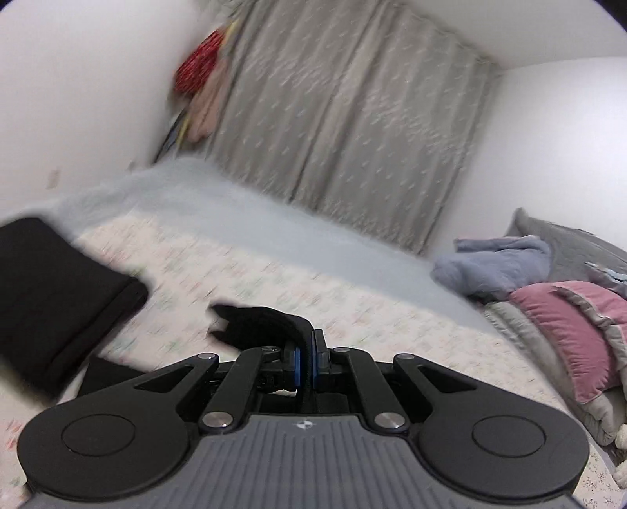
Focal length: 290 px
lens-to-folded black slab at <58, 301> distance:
19.4 centimetres
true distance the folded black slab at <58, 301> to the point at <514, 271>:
146.1 centimetres
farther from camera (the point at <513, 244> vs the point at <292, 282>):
the point at <513, 244>
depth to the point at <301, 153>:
217.5 centimetres
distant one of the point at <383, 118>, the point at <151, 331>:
the point at <383, 118>
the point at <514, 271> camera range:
106.3 centimetres
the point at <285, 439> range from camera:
5.4 centimetres
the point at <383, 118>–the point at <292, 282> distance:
208.7 centimetres
